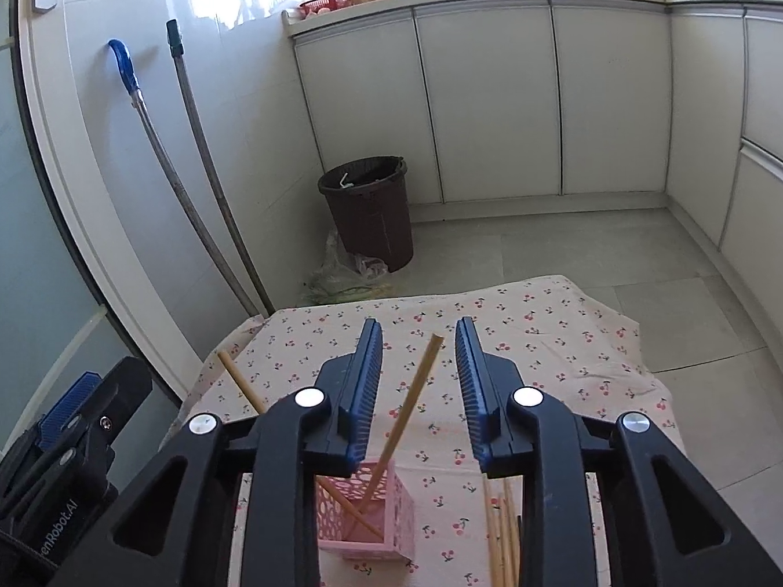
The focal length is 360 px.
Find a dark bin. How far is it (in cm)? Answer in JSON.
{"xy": [371, 208], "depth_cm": 93.7}
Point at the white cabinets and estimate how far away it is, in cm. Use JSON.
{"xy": [483, 103], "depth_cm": 100.7}
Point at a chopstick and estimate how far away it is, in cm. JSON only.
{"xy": [411, 402], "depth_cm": 21.2}
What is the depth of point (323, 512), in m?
0.223
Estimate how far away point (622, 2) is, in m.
0.750
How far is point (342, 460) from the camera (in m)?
0.064
